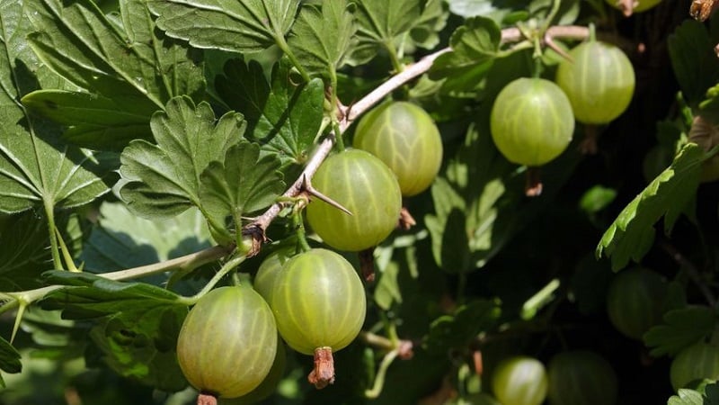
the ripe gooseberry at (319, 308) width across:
0.018 m
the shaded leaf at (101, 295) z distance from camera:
0.257 m
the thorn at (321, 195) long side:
0.012 m
